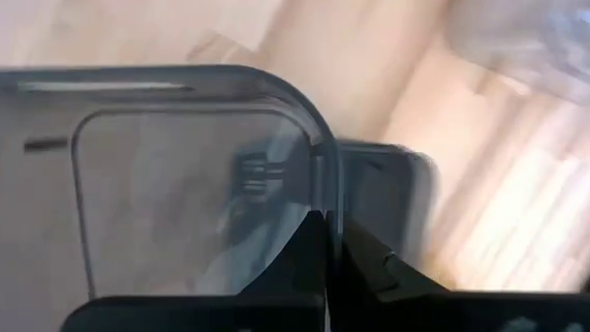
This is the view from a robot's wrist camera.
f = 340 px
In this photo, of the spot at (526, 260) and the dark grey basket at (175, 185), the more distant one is the spot at (526, 260).
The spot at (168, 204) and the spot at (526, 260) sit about 433 mm from each other.
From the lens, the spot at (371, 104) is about 317 mm away.
